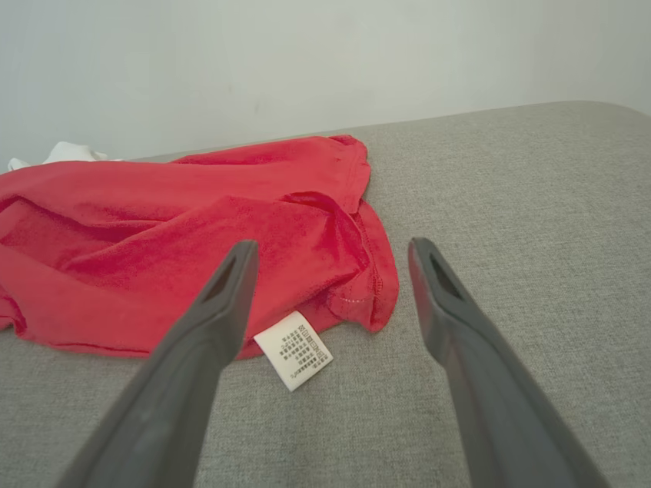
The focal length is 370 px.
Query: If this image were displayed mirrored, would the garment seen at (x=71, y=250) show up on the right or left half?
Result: right
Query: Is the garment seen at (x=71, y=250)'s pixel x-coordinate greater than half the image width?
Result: no
